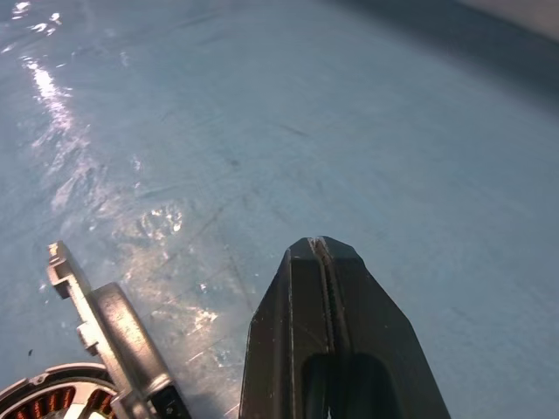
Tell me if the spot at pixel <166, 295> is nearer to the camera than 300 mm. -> Yes
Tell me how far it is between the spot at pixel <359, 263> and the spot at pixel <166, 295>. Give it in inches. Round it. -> ~7 in
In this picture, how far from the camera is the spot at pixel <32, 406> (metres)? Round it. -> Roughly 0.14 m.
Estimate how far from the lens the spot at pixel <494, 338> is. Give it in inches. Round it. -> Around 8 in.
